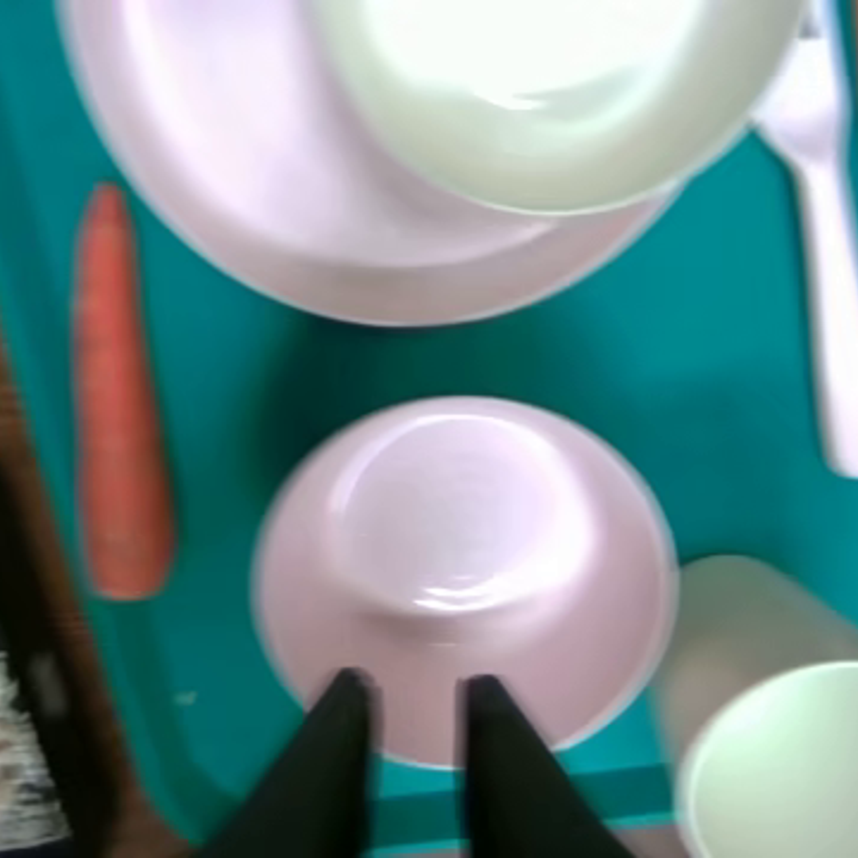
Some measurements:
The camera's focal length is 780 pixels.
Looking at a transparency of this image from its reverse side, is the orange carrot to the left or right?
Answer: Right.
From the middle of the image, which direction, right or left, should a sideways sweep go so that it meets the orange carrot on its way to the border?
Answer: Left.
